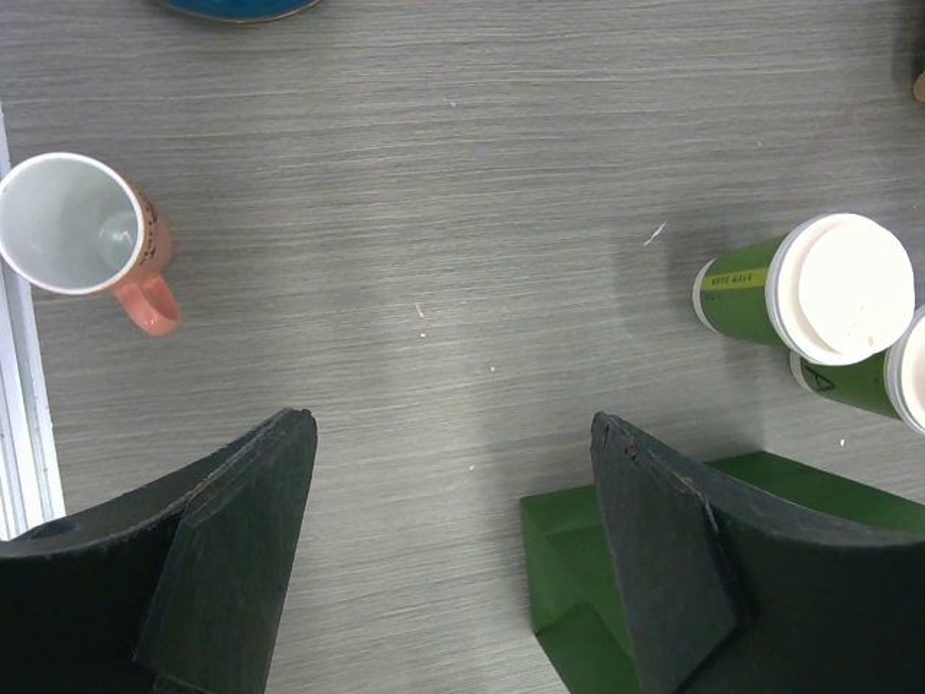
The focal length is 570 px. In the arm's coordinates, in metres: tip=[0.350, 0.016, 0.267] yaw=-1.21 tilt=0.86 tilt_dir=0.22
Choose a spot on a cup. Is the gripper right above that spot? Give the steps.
Cup: at (824, 289)
Where the gripper would land: (396, 366)
Gap right in the image ≈ 0.235 m
Gap up in the image ≈ 0.048 m
Image right, in the arm's axes = (cos(yaw), sin(yaw)) = (cos(-1.21), sin(-1.21)) = (0.353, -0.936)
Image up, in the arm's axes = (-sin(yaw), cos(yaw)) = (0.936, 0.353)
Move = gap right × image right + gap up × image up = 0.235 × (0.353, -0.936) + 0.048 × (0.936, 0.353) = (0.128, -0.203) m
Goal = tip + move = (0.350, 0.016) + (0.128, -0.203) = (0.478, -0.187) m
Length of the move = √(0.128² + (-0.203)²) = 0.240 m
Lined up (within 0.02 m)? 0.240 ≥ 0.02, so no
